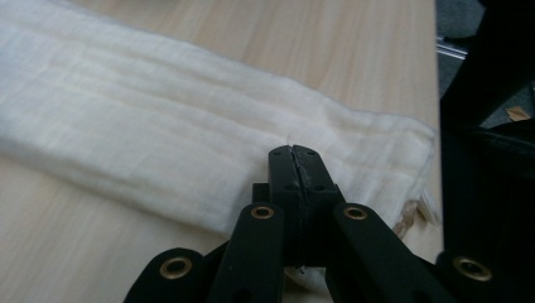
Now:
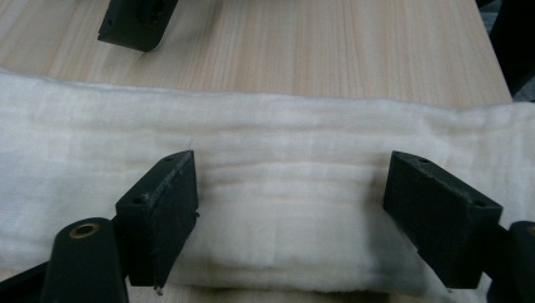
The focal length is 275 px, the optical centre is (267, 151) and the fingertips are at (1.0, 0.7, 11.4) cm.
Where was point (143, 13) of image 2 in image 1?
out of view
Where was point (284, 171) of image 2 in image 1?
[181, 110]
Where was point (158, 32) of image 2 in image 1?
out of view
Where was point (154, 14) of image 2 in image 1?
out of view
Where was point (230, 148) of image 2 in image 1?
[142, 75]
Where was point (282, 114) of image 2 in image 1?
[194, 61]
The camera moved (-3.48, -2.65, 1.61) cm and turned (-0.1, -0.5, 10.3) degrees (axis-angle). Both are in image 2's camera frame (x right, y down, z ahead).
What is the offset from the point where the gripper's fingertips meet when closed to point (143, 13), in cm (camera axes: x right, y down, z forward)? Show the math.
Match in image 1: out of view, so can't triangulate
Estimated depth ≈ 12.3 cm
Right of the camera = (x - centre x) × depth / focal length = (143 - 267) × 12.3 / 275 = -5.5 cm
Down from the camera = (y - centre y) × depth / focal length = (13 - 151) × 12.3 / 275 = -6.2 cm
Offset = (right, down, depth) - fingertips = (-5.5, -6.2, 12.3) - (1.0, 0.7, 11.4) = (-6.5, -6.9, 0.9) cm
Would closing now pinch that exact spot? no
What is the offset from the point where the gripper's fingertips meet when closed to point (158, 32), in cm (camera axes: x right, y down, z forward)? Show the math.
Match in image 1: out of view, so can't triangulate
Estimated depth ≈ 13.4 cm
Right of the camera = (x - centre x) × depth / focal length = (158 - 267) × 13.4 / 275 = -5.3 cm
Down from the camera = (y - centre y) × depth / focal length = (32 - 151) × 13.4 / 275 = -5.8 cm
Offset = (right, down, depth) - fingertips = (-5.3, -5.8, 13.4) - (1.0, 0.7, 11.4) = (-6.3, -6.5, 2.0) cm
Would closing now pinch that exact spot? no
